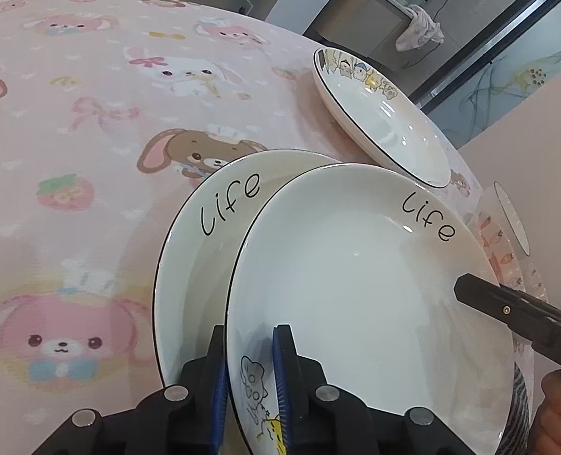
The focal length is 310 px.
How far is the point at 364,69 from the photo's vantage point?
0.36 m

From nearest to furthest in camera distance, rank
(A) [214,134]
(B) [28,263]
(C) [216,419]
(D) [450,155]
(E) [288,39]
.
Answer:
(C) [216,419] < (B) [28,263] < (A) [214,134] < (E) [288,39] < (D) [450,155]

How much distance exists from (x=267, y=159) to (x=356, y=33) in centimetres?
164.2

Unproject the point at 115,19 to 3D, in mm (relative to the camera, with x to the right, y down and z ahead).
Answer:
(-147, -203, 209)

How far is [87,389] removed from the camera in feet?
0.31

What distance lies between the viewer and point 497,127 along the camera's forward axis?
56.6 centimetres

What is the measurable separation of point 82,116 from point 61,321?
122mm

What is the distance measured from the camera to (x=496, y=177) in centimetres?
59.0

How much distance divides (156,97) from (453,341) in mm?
265

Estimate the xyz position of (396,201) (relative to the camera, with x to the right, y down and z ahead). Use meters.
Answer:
(0.076, -0.018, 0.191)

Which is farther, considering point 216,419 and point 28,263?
point 28,263

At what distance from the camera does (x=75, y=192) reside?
0.421ft

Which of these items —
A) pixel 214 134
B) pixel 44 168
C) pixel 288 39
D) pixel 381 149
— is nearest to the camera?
pixel 44 168

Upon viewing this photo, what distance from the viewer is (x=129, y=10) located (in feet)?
0.74

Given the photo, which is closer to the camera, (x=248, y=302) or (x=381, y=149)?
(x=248, y=302)

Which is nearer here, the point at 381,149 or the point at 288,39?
the point at 381,149

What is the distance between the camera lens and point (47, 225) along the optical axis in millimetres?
114

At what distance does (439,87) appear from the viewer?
1842 millimetres

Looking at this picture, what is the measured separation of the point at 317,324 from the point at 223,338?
0.209ft

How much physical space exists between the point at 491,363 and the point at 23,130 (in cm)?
33.8

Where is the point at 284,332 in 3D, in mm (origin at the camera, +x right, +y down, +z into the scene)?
(2, 39, 109)

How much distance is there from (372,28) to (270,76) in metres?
1.53

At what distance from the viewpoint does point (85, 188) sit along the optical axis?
132mm
